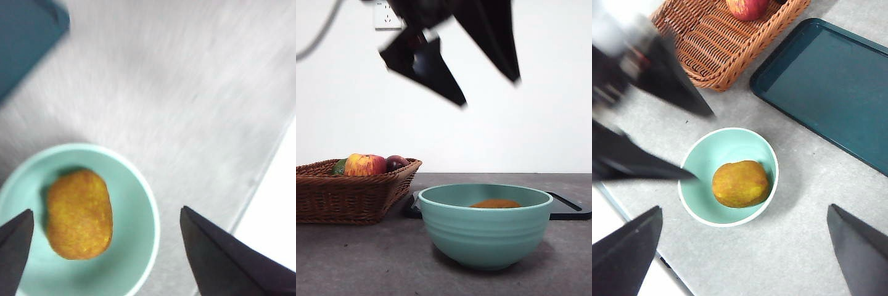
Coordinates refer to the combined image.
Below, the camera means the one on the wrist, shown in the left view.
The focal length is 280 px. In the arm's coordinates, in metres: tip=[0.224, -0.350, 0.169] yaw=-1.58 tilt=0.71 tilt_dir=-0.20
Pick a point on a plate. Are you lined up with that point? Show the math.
Plate: at (26, 192)
Spot straight below the gripper: (89, 229)
Offset right in the image ~ -0.053 m
Offset up in the image ~ 0.033 m
Image right, in the arm's axes = (cos(yaw), sin(yaw)) = (cos(-1.58), sin(-1.58)) = (-0.009, -1.000)
Image up, in the arm's axes = (-sin(yaw), cos(yaw)) = (1.000, -0.009)
Move = offset right * image right + offset up * image up = -0.053 * (-0.009, -1.000) + 0.033 * (1.000, -0.009) = (0.033, 0.053) m
Target = tip + move = (0.224, -0.350) + (0.033, 0.053) = (0.257, -0.297) m
Distance to move = sqrt(0.033**2 + 0.053**2) = 0.062 m
Lined up (within 0.02 m)? 0.062 >= 0.02, so no
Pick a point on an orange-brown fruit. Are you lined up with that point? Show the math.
Orange-brown fruit: at (79, 213)
Spot straight below the gripper: (89, 229)
Offset right in the image ~ -0.008 m
Offset up in the image ~ 0.011 m
Image right, in the arm's axes = (cos(yaw), sin(yaw)) = (cos(-1.58), sin(-1.58)) = (-0.009, -1.000)
Image up, in the arm's axes = (-sin(yaw), cos(yaw)) = (1.000, -0.009)
Move = offset right * image right + offset up * image up = -0.008 * (-0.009, -1.000) + 0.011 * (1.000, -0.009) = (0.011, 0.008) m
Target = tip + move = (0.224, -0.350) + (0.011, 0.008) = (0.235, -0.342) m
Distance to move = sqrt(0.011**2 + 0.008**2) = 0.014 m
Lined up (within 0.02 m)? 0.014 < 0.02, so yes
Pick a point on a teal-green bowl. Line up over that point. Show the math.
Teal-green bowl: at (138, 204)
Spot straight below the gripper: (89, 229)
Offset right in the image ~ 0.041 m
Offset up in the image ~ 0.020 m
Image right, in the arm's axes = (cos(yaw), sin(yaw)) = (cos(-1.58), sin(-1.58)) = (-0.009, -1.000)
Image up, in the arm's axes = (-sin(yaw), cos(yaw)) = (1.000, -0.009)
Move = offset right * image right + offset up * image up = 0.041 * (-0.009, -1.000) + 0.020 * (1.000, -0.009) = (0.020, -0.041) m
Target = tip + move = (0.224, -0.350) + (0.020, -0.041) = (0.244, -0.391) m
Distance to move = sqrt(0.020**2 + (-0.041)**2) = 0.046 m
Lined up already (within 0.02 m)? 0.046 >= 0.02, so no
